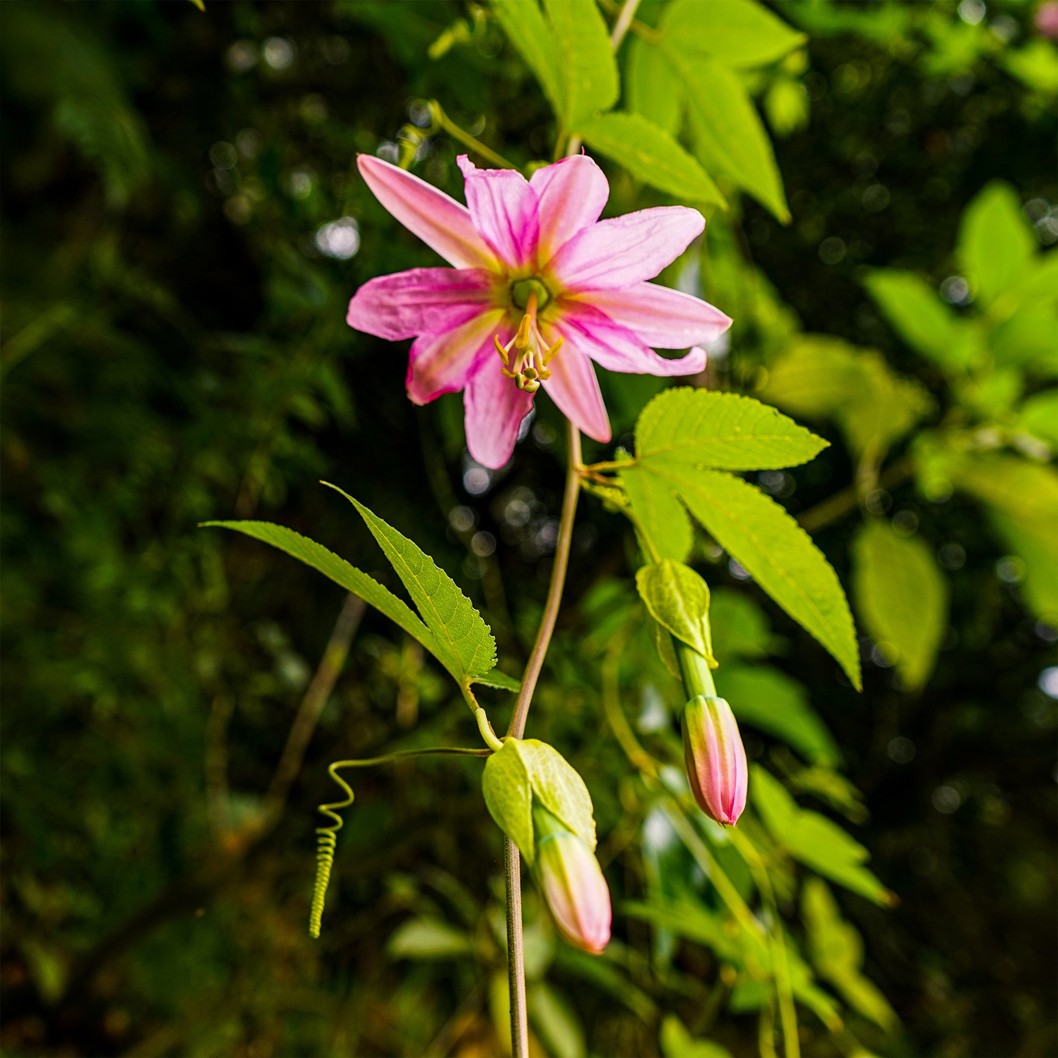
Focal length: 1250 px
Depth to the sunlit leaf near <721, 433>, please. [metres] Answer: 0.334 meters.
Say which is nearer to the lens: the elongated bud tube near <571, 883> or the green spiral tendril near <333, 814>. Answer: The elongated bud tube.
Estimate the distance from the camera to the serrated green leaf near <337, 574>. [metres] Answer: 0.290 meters.
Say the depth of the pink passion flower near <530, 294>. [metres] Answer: 0.358 meters.
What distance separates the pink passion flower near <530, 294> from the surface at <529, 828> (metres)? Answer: 0.156 meters.
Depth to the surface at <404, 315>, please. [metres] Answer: 0.359 meters.
